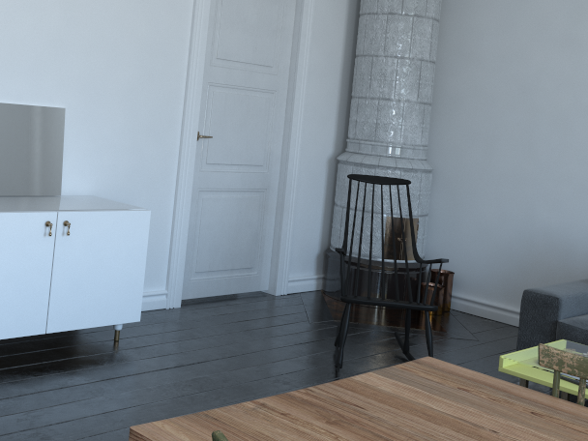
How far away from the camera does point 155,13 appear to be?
16.9 ft

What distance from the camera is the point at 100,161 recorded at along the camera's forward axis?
16.5 ft

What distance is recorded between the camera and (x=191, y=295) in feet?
19.2

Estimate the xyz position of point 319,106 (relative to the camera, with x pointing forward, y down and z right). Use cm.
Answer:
(646, -86, 20)

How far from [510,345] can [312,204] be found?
68.5 inches

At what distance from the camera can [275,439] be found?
1.68 metres

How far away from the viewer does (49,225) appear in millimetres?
4150

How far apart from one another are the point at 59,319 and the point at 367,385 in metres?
2.61

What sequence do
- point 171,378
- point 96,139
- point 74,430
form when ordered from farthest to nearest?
point 96,139 > point 171,378 > point 74,430

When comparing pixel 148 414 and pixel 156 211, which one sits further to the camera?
pixel 156 211

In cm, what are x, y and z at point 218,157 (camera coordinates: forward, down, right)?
(582, -43, -52)

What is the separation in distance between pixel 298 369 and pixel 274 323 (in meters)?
0.93

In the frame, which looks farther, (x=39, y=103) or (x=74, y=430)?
(x=39, y=103)

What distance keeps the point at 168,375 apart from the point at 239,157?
2.09 meters

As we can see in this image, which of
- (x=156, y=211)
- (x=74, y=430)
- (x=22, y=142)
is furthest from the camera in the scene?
(x=156, y=211)

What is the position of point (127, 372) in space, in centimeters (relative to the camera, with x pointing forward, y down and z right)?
(423, 74, -82)

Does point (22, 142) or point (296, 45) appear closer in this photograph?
point (22, 142)

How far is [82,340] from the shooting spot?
15.3 feet

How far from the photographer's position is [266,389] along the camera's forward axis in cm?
426

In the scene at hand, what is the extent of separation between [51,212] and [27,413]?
1.03 meters

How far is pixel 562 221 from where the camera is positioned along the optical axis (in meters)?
6.06

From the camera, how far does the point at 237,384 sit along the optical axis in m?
4.28

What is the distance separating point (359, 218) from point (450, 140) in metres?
0.96
